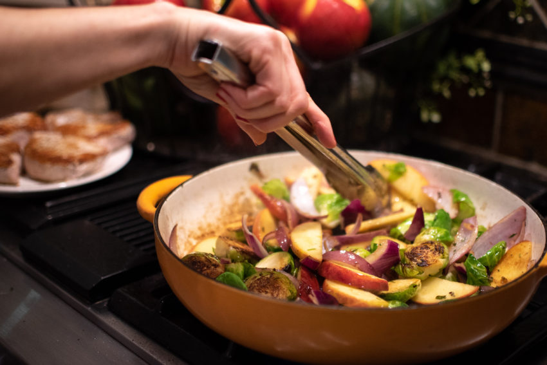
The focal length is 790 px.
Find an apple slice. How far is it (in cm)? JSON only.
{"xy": [351, 276], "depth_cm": 55.9}
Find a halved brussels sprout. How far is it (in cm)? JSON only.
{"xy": [423, 260], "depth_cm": 58.0}
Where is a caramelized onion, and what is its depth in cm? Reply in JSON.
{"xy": [351, 261], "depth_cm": 58.1}
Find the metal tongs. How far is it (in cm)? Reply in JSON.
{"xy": [304, 134], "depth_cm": 60.4}
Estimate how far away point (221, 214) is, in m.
0.712
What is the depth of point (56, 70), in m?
0.500
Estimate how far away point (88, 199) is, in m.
0.818
